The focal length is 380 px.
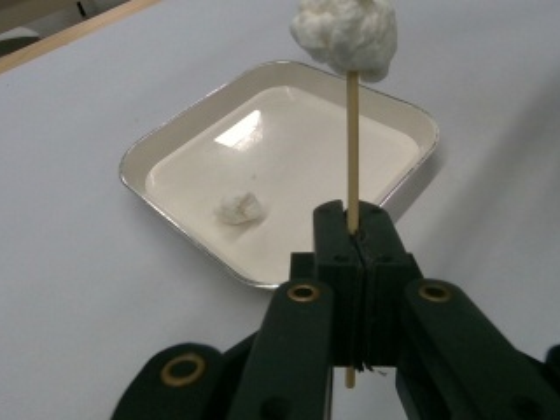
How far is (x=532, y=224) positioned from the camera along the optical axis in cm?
18.4

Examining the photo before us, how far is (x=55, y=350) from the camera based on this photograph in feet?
0.59

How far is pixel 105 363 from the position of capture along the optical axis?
0.17 metres

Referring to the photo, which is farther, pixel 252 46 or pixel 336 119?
pixel 252 46

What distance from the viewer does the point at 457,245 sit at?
0.601ft

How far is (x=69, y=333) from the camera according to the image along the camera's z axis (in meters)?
0.18

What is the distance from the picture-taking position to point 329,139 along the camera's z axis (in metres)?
0.24

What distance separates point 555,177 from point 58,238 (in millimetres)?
283

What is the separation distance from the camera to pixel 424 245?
186 mm

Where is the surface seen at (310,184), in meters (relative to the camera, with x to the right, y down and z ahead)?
(0.018, -0.015, 0.222)

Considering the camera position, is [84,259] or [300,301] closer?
[300,301]

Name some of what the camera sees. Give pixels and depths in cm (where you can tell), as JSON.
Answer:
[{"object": "tray", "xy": [154, 161], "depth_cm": 25.0}, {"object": "thin wooden skewer", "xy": [352, 149]}]

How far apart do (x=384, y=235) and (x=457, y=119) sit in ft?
0.62

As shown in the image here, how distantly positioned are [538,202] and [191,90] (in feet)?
0.83

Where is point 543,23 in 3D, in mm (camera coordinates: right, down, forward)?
(222, -158, 303)

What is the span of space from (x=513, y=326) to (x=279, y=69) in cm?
22.5

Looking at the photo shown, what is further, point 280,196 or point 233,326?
point 280,196

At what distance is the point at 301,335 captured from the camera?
6.1 cm
